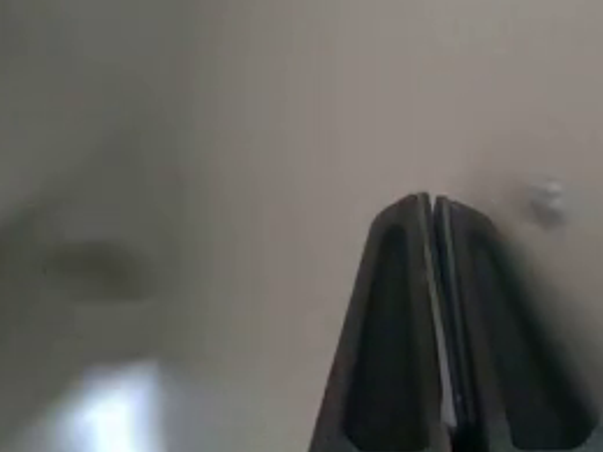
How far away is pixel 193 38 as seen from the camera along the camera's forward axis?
1.516 ft

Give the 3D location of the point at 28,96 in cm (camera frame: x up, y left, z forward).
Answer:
(8.5, 17.7, 51.8)

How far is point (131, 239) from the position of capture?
61.7 centimetres

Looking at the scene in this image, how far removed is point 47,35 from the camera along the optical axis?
0.524 metres

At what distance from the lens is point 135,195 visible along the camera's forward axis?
579 millimetres

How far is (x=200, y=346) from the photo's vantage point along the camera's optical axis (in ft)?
2.143

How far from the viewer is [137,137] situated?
539 millimetres

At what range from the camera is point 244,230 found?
1.779ft

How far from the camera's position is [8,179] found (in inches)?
18.28

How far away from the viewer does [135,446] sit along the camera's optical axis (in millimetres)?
800

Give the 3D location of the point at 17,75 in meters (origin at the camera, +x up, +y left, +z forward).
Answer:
(0.100, 0.188, 0.529)

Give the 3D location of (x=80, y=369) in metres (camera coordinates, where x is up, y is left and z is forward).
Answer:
(-0.130, 0.197, 0.696)
